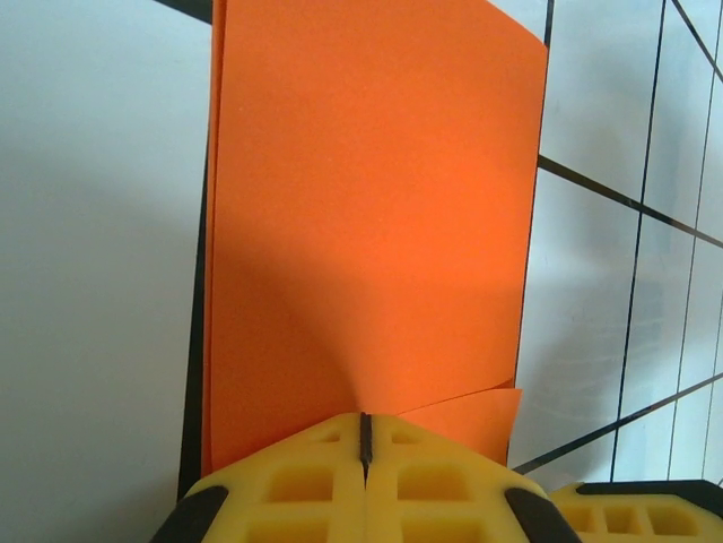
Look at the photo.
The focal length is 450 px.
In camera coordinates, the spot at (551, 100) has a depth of 0.140 m.
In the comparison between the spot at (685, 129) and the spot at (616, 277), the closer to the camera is the spot at (616, 277).
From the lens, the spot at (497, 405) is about 0.131 m away.
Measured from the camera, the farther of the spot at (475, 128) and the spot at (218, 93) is the spot at (475, 128).
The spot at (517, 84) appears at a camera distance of 0.124 m.
